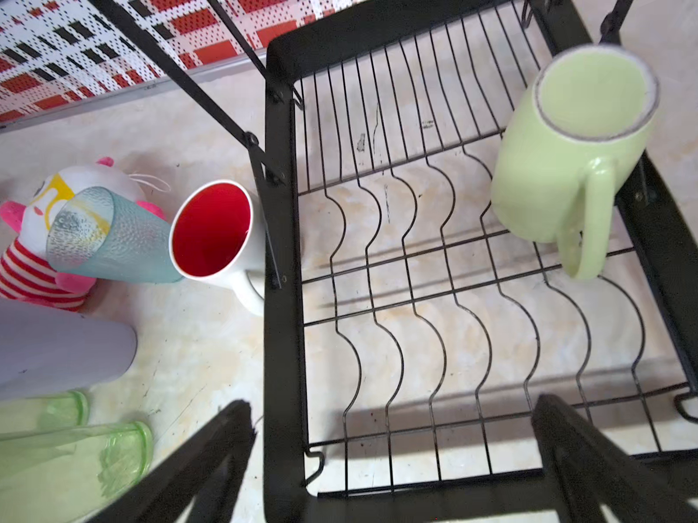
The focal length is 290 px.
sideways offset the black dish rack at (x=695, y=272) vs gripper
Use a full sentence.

For the fingers to line up with the black dish rack, the hand should shift 7.2 inches to the right.

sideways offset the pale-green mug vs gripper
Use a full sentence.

For the fingers to line up with the pale-green mug, the hand should shift 3.6 inches to the right.

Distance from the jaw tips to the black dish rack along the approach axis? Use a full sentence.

For the fingertips to be even with the black dish rack, the arm must advance 3.7 inches.

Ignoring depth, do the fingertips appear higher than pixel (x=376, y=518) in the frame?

Yes.

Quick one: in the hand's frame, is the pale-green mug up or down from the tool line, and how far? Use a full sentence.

In the eye-in-hand camera, the up/down gap between the gripper's aim and the pale-green mug is 2.6 inches up.

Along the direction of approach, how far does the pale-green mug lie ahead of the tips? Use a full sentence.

The forward distance from the fingertips along the approach axis to the pale-green mug is 3.8 inches.

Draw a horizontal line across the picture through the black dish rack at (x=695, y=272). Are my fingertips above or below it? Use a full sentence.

In the picture, the fingertips are below the black dish rack at (x=695, y=272).

